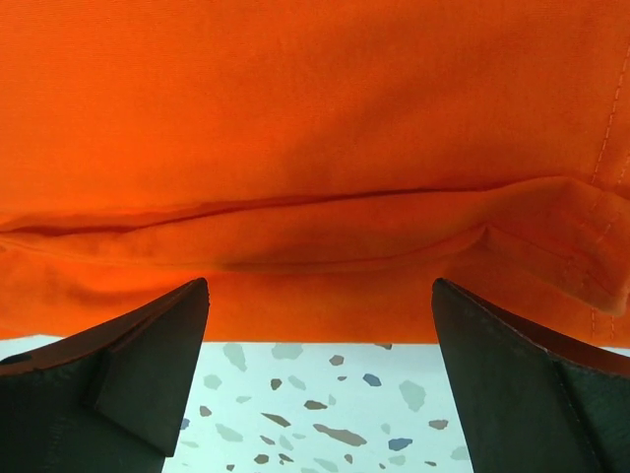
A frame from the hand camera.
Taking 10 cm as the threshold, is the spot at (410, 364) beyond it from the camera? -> yes
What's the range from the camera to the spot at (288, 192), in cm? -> Maybe 15 cm.
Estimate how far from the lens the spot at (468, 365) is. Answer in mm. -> 113 mm or so.
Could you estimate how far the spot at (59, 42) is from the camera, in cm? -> The depth is 15 cm.
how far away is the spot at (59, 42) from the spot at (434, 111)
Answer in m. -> roughly 0.14 m
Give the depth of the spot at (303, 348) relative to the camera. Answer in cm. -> 20 cm from the camera.
